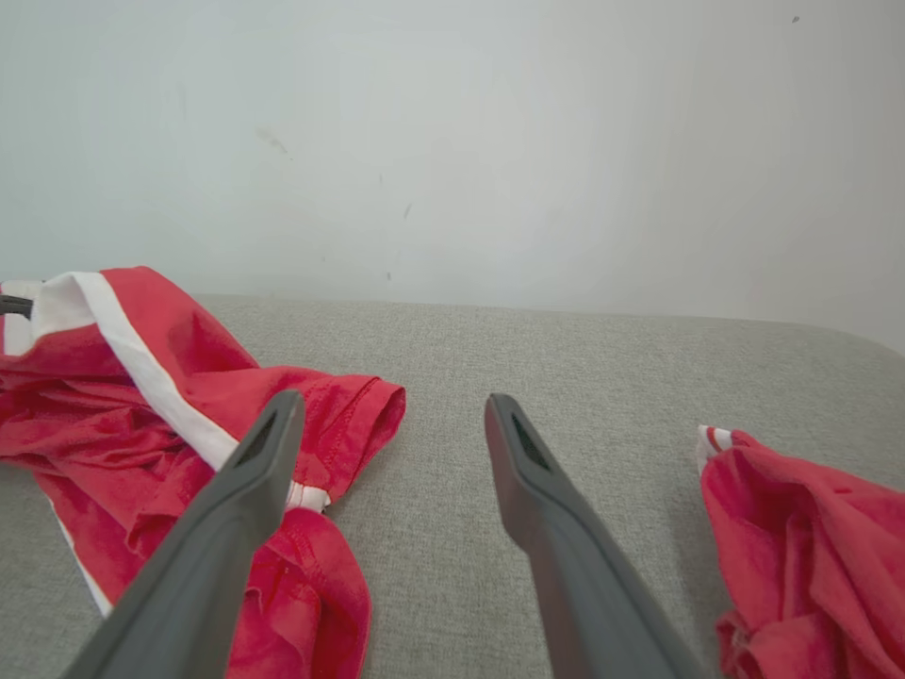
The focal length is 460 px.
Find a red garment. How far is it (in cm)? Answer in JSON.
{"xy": [109, 388], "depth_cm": 19.8}
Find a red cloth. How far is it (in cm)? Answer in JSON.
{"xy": [859, 564], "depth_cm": 12.3}
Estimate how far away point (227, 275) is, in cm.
68.3
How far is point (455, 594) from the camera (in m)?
0.17
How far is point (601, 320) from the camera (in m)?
0.36
